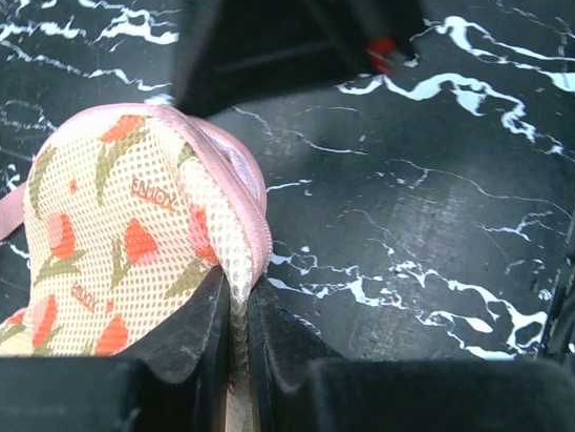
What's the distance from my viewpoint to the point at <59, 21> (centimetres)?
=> 31.0 centimetres.
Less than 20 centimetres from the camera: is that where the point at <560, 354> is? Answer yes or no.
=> No.
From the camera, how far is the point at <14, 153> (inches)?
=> 11.5 inches.
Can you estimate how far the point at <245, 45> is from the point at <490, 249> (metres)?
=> 0.203 metres.
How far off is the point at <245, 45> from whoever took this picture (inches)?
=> 6.0 inches.
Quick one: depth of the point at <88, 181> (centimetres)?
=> 19.8 centimetres.
